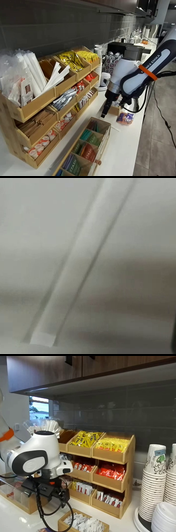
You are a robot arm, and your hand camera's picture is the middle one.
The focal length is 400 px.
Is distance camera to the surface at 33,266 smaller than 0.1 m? No
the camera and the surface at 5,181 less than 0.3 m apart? Yes
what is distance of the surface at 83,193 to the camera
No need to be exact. Maybe 0.20 m.
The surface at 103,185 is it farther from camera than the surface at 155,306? No
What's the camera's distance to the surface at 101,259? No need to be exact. Somewhere near 0.22 m.
